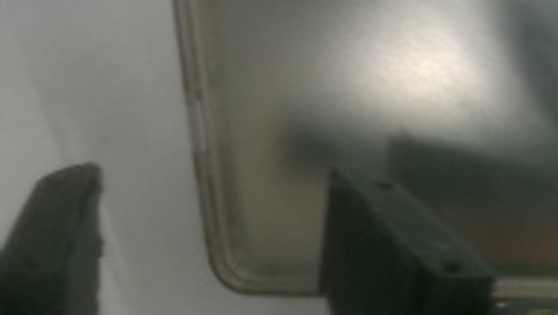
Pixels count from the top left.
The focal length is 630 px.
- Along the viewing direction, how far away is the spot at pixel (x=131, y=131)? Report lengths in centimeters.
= 20.5
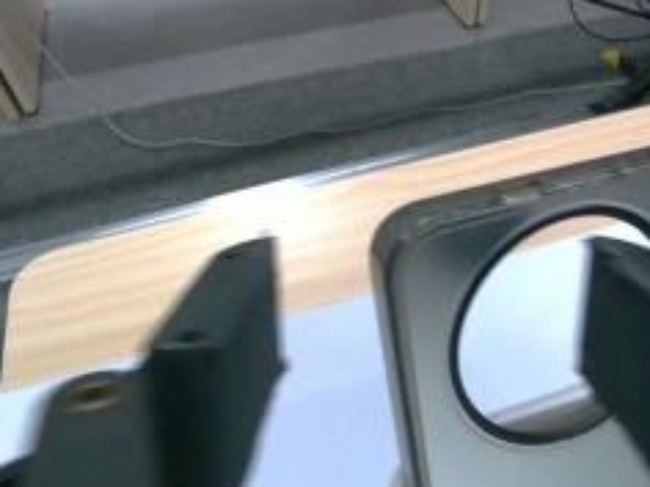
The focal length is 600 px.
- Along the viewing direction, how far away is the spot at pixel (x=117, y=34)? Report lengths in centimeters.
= 181.2
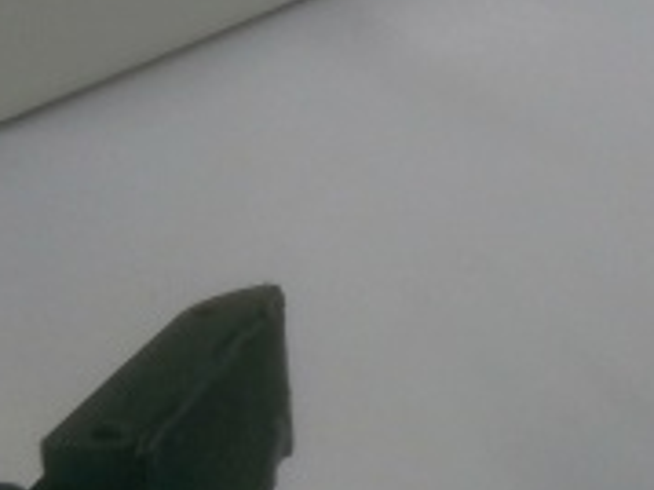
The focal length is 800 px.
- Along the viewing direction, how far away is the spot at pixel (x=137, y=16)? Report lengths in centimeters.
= 36.8
